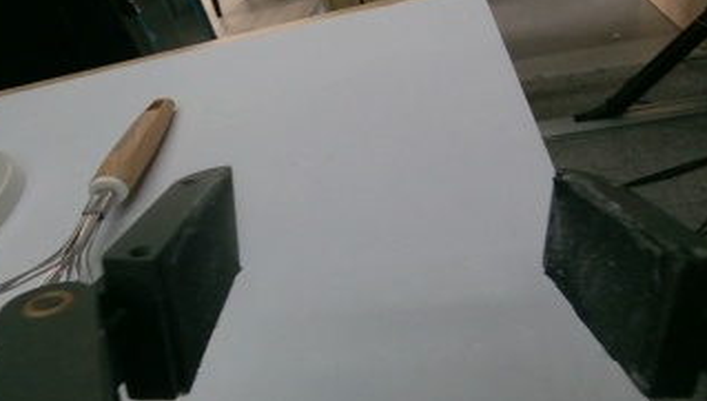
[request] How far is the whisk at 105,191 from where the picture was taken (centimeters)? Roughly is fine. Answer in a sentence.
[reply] The estimated depth of the whisk at 105,191 from the camera is 25cm.
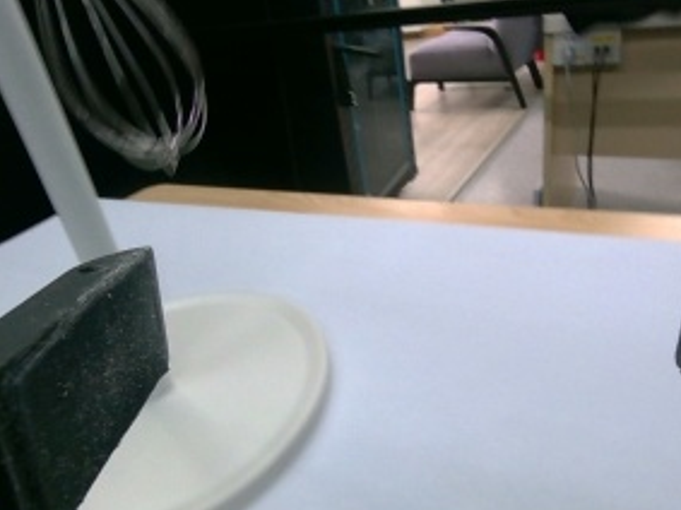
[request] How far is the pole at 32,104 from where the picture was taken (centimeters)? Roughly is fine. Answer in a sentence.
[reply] The estimated depth of the pole at 32,104 from the camera is 23cm.
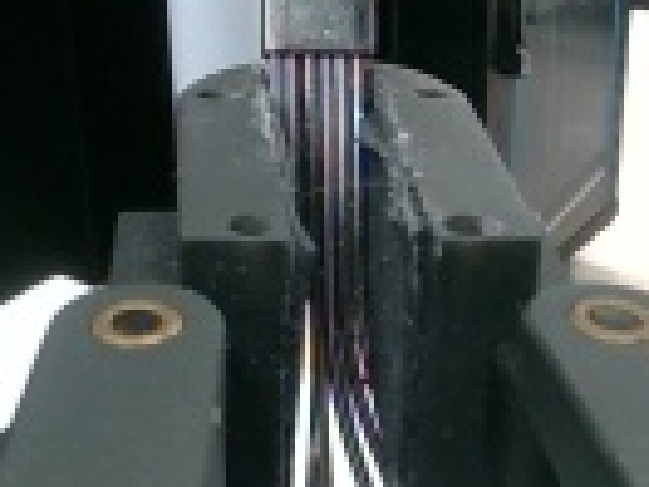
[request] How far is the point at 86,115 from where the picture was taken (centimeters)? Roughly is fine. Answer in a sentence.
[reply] The estimated depth of the point at 86,115 from the camera is 149cm.
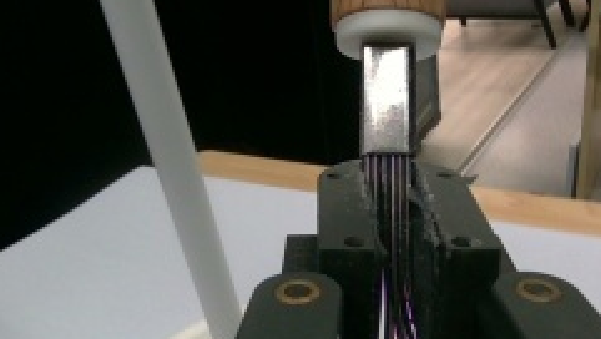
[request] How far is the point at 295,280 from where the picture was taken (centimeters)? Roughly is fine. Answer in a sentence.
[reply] The estimated depth of the point at 295,280 from the camera is 7cm.
